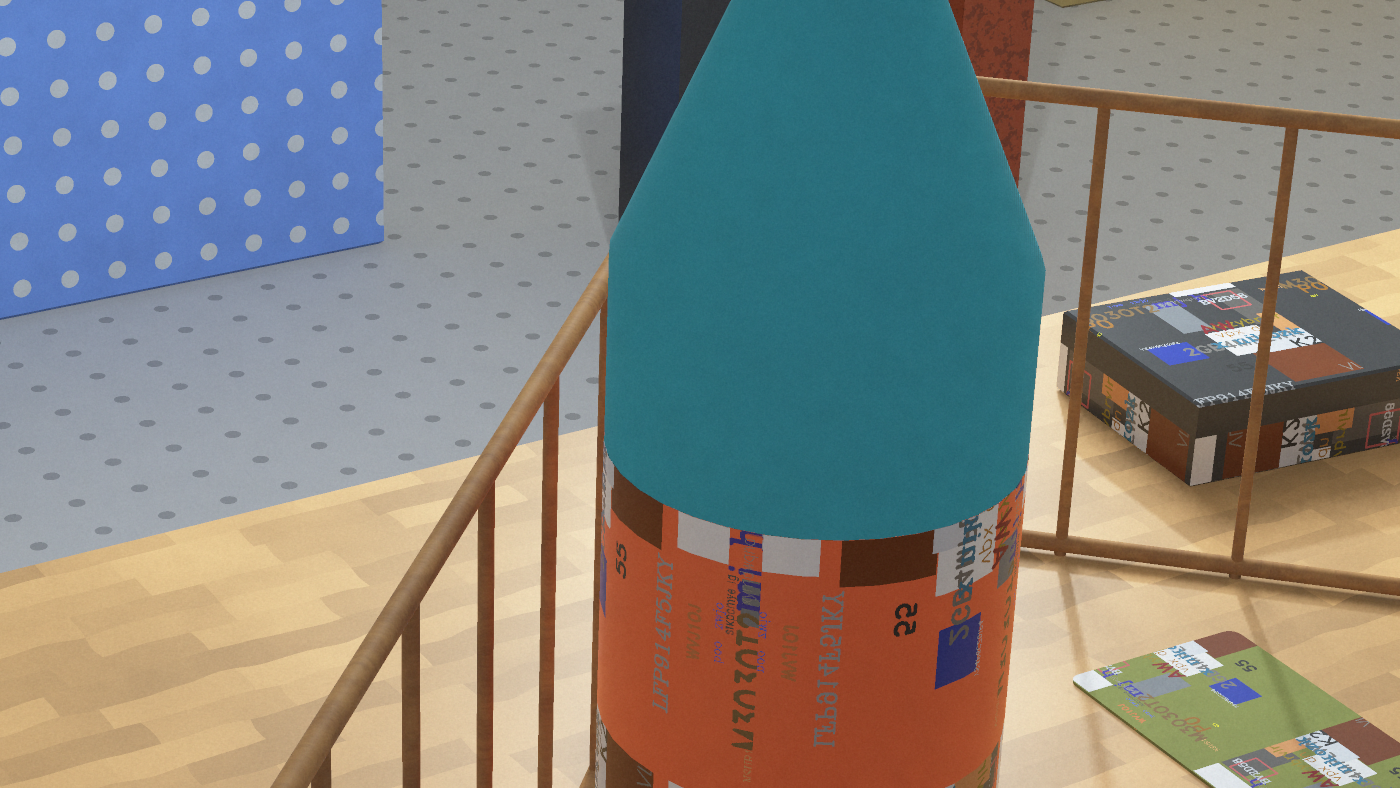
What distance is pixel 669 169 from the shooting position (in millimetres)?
506

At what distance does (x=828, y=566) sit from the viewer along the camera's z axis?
507 millimetres

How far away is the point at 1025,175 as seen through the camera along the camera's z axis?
341.3 centimetres

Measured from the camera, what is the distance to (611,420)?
52.6 cm

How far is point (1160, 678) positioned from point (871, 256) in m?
0.302

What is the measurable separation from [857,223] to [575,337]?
0.458 ft

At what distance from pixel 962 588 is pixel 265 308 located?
2.530 meters

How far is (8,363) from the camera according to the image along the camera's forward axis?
2.863m

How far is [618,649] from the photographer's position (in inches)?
21.18

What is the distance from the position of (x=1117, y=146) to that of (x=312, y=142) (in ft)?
3.241

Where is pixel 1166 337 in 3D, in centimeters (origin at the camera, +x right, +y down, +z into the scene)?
(13.8, -1.7, 89.1)

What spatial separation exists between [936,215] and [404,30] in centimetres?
335.6

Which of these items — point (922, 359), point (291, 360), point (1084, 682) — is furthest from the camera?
point (291, 360)

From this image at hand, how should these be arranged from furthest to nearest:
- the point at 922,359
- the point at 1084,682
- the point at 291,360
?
the point at 291,360 > the point at 1084,682 > the point at 922,359

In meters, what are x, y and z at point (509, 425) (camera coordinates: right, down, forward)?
(-0.037, 0.006, 0.577)

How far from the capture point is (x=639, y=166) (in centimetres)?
302.6

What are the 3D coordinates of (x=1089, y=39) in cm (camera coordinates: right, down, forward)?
(50.0, -45.5, 386.3)

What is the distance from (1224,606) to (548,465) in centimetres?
25.3

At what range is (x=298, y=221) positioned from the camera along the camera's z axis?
309.3 centimetres

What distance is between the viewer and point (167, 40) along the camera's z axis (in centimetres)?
293.2

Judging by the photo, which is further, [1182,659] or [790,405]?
[1182,659]

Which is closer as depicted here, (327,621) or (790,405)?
(790,405)
